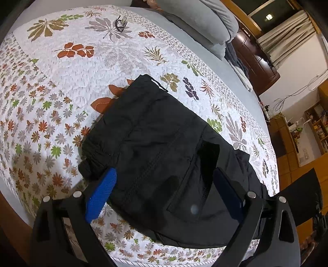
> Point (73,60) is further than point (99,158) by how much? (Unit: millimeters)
38 mm
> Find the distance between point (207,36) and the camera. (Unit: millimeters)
718 mm
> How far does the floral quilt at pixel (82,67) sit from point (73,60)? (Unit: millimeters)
28 mm
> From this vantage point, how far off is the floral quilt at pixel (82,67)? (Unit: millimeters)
154 mm
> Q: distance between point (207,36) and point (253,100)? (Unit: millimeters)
790 mm
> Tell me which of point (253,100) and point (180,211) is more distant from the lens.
point (253,100)
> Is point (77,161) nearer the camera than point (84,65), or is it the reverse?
point (77,161)
